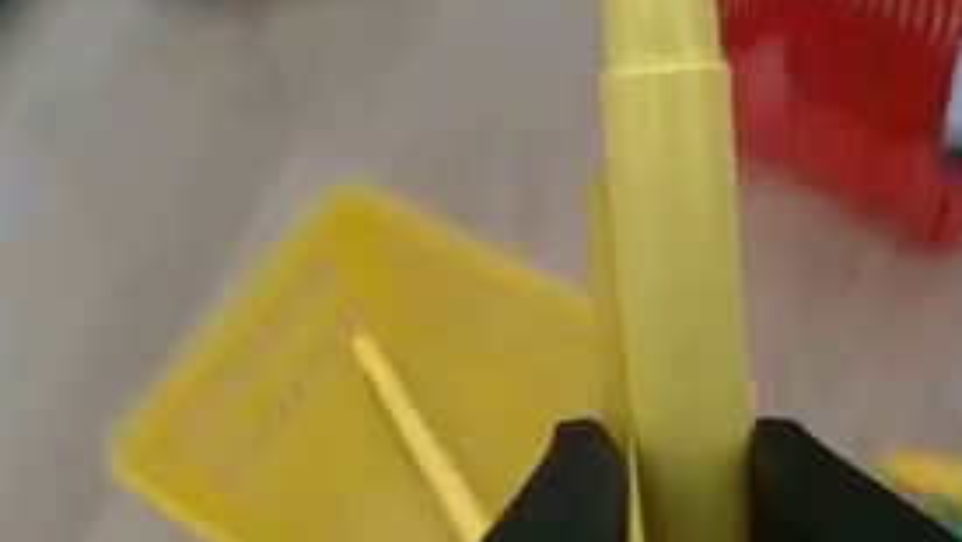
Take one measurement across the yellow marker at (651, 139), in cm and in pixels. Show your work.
Real span ≈ 1.1 cm
Edge pixels: (604, 143), (733, 134)
Span in pixels = √((733 - 604)² + (143 - 134)²) = 129 px
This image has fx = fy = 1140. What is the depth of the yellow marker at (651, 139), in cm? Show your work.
Distance from the camera = focal length × real span / span in pixels = 1140 × 1.1 / 129 = 9.7 cm
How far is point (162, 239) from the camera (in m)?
0.433
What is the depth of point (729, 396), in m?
0.099
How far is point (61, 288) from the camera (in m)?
0.424
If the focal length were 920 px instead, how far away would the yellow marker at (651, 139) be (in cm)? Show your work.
Distance from the camera = focal length × real span / span in pixels = 920 × 1.1 / 129 = 7.8 cm
